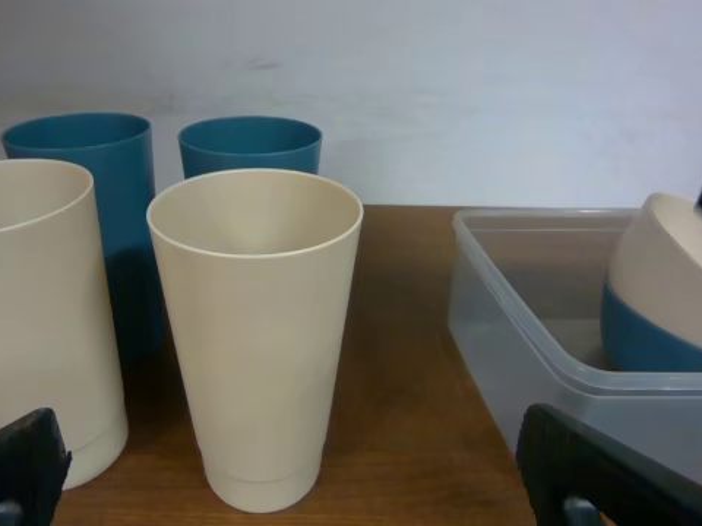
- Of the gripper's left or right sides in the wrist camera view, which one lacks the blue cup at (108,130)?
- Right.
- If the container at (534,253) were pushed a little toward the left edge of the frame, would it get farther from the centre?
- No.
